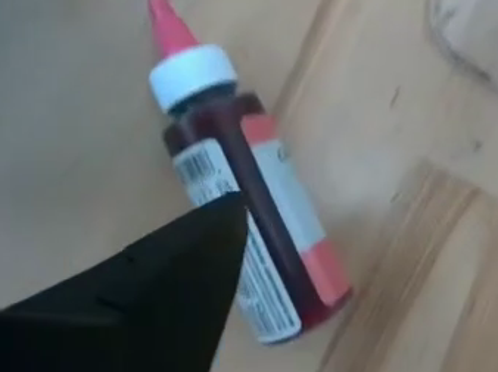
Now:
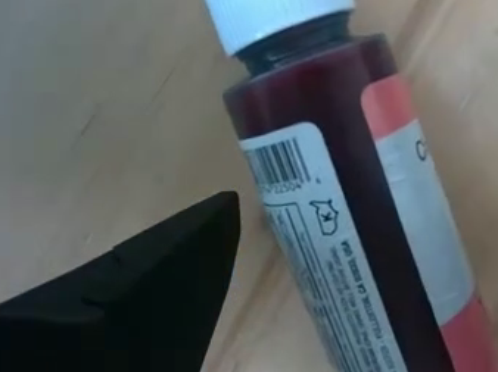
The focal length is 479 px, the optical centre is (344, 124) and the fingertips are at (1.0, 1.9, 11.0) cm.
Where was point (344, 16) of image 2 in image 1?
[229, 84]
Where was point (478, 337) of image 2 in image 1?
[328, 264]
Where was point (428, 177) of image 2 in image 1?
[287, 171]
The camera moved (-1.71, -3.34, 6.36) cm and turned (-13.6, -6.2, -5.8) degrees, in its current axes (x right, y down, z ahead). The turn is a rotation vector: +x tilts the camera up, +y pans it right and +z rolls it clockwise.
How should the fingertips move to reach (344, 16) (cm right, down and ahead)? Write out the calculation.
In image 1: (229, 84)
Lens distortion: small
With the camera's turn undone = (229, 84) rotated by (13.6, 6.2, 5.8) degrees = (289, -42)
Disparity in y = -42 - 16 = -58 px
Pixels from centre = -42 - 124 = -166 px
Depth = (focal length * move down - pixels from centre * move ahead) / disparity = (479 * (-3.34) - (-166) * 6.36) / (-58) = (-1599.86 - (-1055.76)) / (-58) = -544.1 / (-58) = 9.4 cm
Right of the camera = (x - centre x) * depth / focal length = (344 - 344) * 9.4 / 479 = 0.0 cm
Down from the camera = (y - centre y) * depth / focal length = (16 - 124) * 9.4 / 479 = -2.1 cm
From the fingertips = (right, down, depth) - fingertips = (0.0, -2.1, 9.4) - (1.0, 1.9, 11.0) = (-1.0, -4.0, -1.6) cm
Between the fingers? no
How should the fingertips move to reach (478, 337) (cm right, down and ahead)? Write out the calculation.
In image 1: (328, 264)
Lens distortion: small
With the camera's turn undone = (328, 264) rotated by (13.6, 6.2, 5.8) degrees = (372, 147)
Disparity in y = 147 - 337 = -190 px
Pixels from centre = 147 - 124 = 23 px
Depth = (focal length * move down - pixels from centre * move ahead) / disparity = (479 * (-3.34) - 23 * 6.36) / (-190) = (-1599.86 - 146.28) / (-190) = -1746.14 / (-190) = 9.2 cm
Right of the camera = (x - centre x) * depth / focal length = (478 - 344) * 9.2 / 479 = 2.6 cm
Down from the camera = (y - centre y) * depth / focal length = (337 - 124) * 9.2 / 479 = 4.1 cm
From the fingertips = (right, down, depth) - fingertips = (2.6, 4.1, 9.2) - (1.0, 1.9, 11.0) = (1.6, 2.2, -1.8) cm
Between the fingers? maybe
